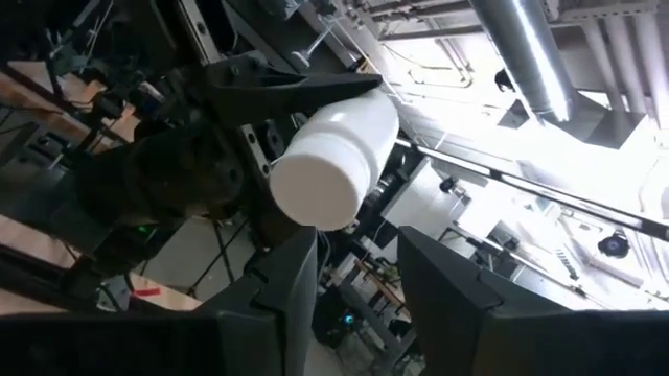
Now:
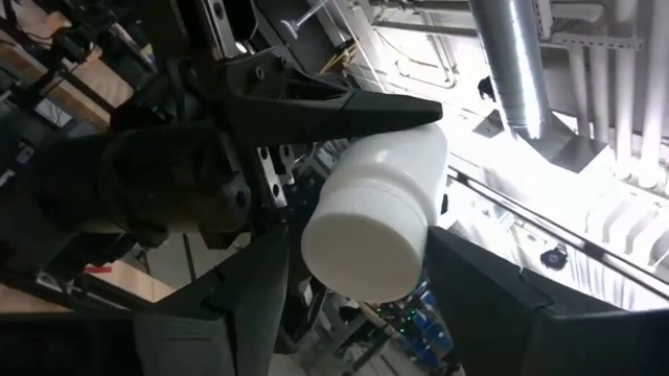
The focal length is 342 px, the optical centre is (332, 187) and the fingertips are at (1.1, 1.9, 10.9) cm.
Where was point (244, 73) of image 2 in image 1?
[222, 71]
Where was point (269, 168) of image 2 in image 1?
[257, 151]
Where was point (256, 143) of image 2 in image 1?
[237, 123]
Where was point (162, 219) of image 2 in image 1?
[179, 207]
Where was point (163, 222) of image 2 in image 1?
[180, 209]
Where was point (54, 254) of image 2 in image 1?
[98, 244]
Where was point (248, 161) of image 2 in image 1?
[241, 151]
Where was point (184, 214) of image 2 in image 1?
[193, 196]
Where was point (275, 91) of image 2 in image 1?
[250, 83]
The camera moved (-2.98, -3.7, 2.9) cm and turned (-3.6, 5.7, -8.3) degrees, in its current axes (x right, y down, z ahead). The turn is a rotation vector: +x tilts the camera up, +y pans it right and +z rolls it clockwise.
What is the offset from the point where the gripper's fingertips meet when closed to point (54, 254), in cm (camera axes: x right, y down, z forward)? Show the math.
Same point in image 1: (98, 244)
Lens distortion: small
Without the rotation = (98, 244) rotated by (3.6, -5.7, 8.3) degrees = (41, 186)
Shift in y = 186 - 254 = -68 px
Pixels from centre = 186 - 187 = -1 px
Depth = (focal length * move down - pixels from centre * move ahead) / shift = (342 * (-3.7) - (-1) * 2.9) / (-68) = (-1265.4 - (-2.9)) / (-68) = -1262.5 / (-68) = 18.6 cm
Right of the camera: about -15.3 cm
Down from the camera: about 3.7 cm
Offset = (right, down, depth) - fingertips = (-15.3, 3.7, 18.6) - (1.1, 1.9, 10.9) = (-16.4, 1.8, 7.7) cm
Would closing now pinch that exact spot? no
